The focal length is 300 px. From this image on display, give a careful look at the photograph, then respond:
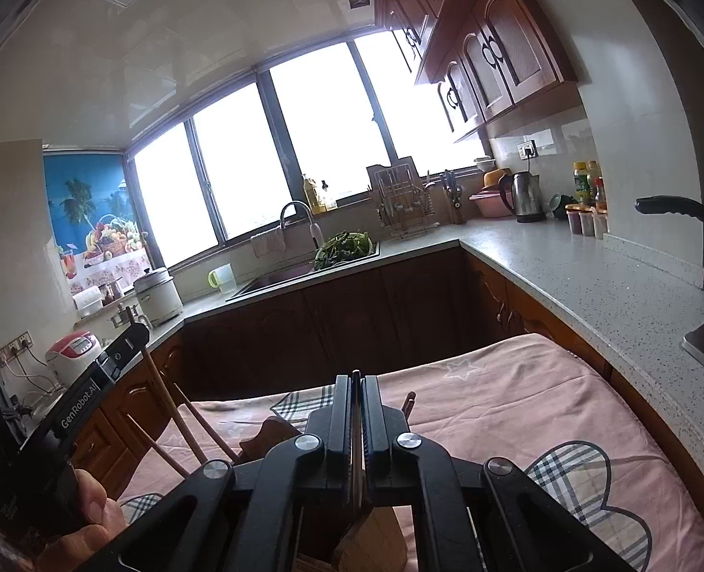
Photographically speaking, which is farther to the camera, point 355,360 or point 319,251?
point 319,251

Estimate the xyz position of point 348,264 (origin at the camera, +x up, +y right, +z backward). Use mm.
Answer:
(92, -13, -1279)

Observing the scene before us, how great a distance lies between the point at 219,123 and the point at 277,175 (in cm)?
66.3

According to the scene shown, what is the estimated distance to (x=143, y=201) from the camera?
1.973 m

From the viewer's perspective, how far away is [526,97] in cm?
65.8

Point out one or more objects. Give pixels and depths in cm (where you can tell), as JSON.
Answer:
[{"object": "grey L-shaped counter", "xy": [587, 275], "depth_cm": 48.7}, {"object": "thin dark utensil", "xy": [357, 439]}, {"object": "pink cloth", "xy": [515, 410], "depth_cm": 32.2}]

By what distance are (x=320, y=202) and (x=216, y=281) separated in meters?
0.783

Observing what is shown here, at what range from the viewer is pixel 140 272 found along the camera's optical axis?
1.890 meters

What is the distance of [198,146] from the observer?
1.851m

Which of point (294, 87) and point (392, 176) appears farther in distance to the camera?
point (294, 87)

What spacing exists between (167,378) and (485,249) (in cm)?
144.5

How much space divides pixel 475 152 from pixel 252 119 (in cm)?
154.1

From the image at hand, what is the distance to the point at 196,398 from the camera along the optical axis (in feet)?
4.276

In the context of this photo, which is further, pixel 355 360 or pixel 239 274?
pixel 239 274

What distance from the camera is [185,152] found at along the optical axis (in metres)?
1.867

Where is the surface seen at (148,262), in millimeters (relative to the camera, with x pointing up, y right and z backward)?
(219, -1651, -1992)

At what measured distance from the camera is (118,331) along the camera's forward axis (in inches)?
47.85

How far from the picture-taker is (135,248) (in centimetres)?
187.2
